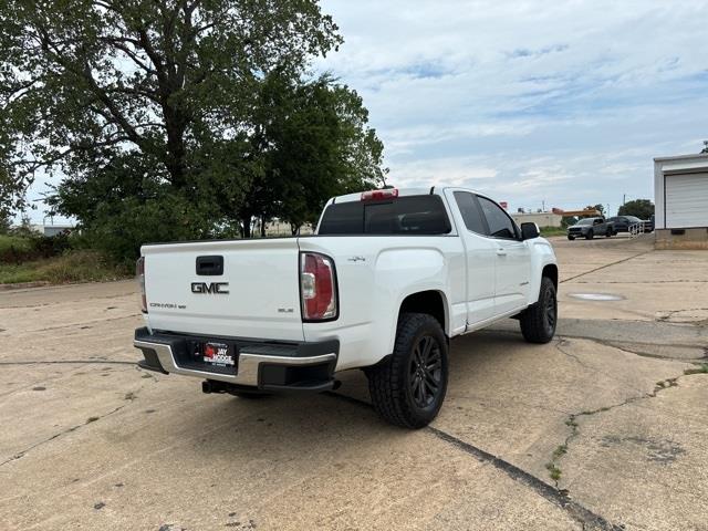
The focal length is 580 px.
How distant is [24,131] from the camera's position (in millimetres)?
19500

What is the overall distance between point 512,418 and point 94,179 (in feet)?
66.9

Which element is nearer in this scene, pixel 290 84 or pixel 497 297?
pixel 497 297

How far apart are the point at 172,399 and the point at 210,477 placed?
74.1 inches

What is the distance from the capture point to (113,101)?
2222 cm

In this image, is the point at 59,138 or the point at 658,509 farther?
the point at 59,138

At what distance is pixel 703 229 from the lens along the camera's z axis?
1071 inches

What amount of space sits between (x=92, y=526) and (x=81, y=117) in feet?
66.7

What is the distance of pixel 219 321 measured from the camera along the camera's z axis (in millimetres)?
3953

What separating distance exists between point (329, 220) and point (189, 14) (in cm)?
1951

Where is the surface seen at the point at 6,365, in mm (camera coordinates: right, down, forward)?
(-4318, 1243, 7164)

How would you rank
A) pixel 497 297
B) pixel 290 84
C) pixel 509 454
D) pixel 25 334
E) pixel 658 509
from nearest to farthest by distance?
1. pixel 658 509
2. pixel 509 454
3. pixel 497 297
4. pixel 25 334
5. pixel 290 84

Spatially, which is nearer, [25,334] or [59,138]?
[25,334]

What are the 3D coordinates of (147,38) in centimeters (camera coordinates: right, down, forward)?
(-774, -852, 2164)

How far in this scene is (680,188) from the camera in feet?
89.9

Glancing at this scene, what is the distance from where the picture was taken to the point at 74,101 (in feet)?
64.3

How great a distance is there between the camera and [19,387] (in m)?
6.09

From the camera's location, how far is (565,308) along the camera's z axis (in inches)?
403

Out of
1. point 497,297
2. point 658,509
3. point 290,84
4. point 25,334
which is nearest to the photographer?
point 658,509

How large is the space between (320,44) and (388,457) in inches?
904

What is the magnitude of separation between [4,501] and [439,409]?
3038mm

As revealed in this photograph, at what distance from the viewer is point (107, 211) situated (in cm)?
2023

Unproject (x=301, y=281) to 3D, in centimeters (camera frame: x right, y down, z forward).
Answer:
(-32, 10, 353)
